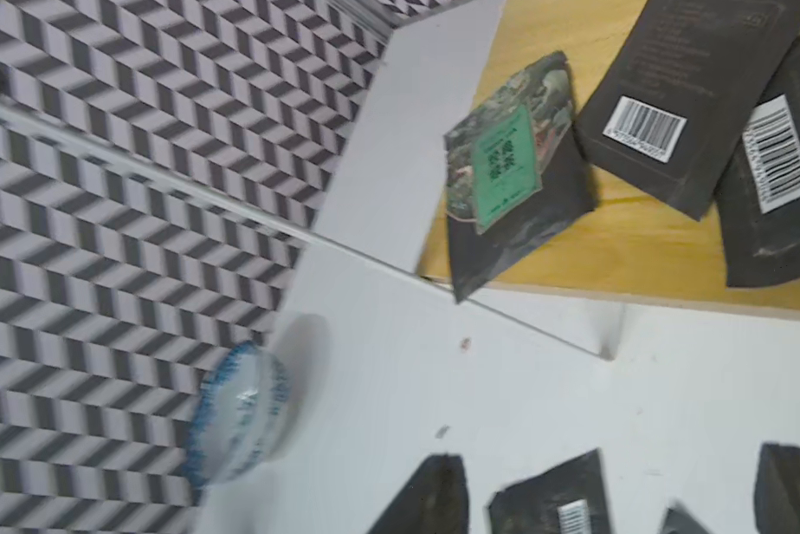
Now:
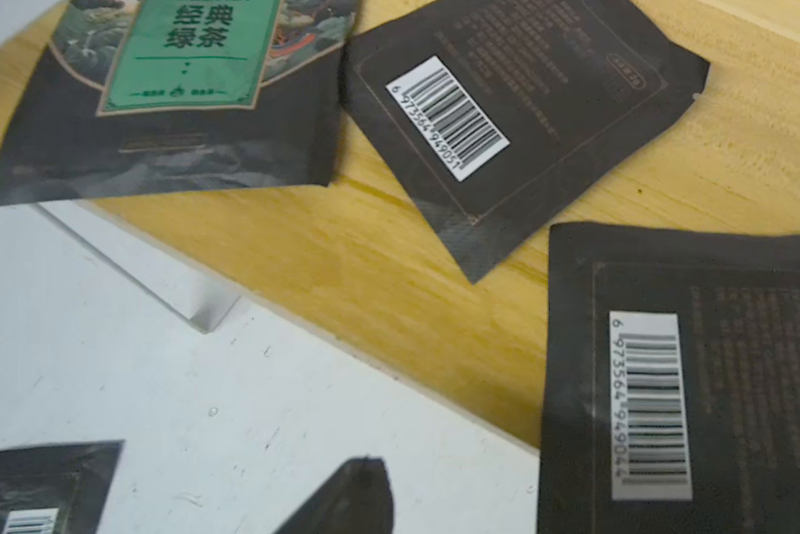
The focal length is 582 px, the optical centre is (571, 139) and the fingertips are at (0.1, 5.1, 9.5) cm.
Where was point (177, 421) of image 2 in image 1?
[623, 425]
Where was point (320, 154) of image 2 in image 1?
[584, 194]
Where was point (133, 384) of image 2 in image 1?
[588, 410]
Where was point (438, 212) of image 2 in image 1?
[661, 189]
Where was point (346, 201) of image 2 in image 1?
[609, 214]
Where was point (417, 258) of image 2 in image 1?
[661, 226]
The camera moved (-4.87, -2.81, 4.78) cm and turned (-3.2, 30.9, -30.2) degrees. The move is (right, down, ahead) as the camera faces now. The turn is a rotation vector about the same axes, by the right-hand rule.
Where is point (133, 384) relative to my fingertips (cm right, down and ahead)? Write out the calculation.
Same point in image 1: (588, 410)
Lens distortion: small, but non-square pixels can throw off triangulation
Estimated depth ≈ 26.3 cm
Right of the camera ≈ -20.0 cm
Down from the camera ≈ 10.4 cm
Offset = (right, down, depth) − fingertips = (-20.0, 10.4, 26.3) − (0.1, 5.1, 9.5) = (-20.1, 5.3, 16.8) cm
Between the fingers? no
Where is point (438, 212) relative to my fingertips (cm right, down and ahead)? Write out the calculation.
Same point in image 1: (661, 189)
Lens distortion: small
Corrected for the turn = (661, 189) rotated by (3.2, -30.9, 30.2) degrees = (318, 114)
Parallax in x = 318 − 438 = -120 px
Pixels from centre = 318 − 571 = -253 px
Depth = (focal length × move right − pixels from centre × move ahead) ÷ parallax = (582 × (-4.87) − (-253) × 4.78) ÷ (-120) = (-2834.34 − (-1209.34)) ÷ (-120) = -1625 ÷ (-120) = 13.5 cm
Right of the camera = (x − centre x) × depth ÷ focal length = (438 − 571) × 13.5 ÷ 582 = -3.1 cm
Down from the camera = (y − centre y) × depth ÷ focal length = (212 − 139) × 13.5 ÷ 582 = 1.7 cm
Offset = (right, down, depth) − fingertips = (-3.1, 1.7, 13.5) − (0.1, 5.1, 9.5) = (-3.2, -3.4, 4.0) cm
Between the fingers? no
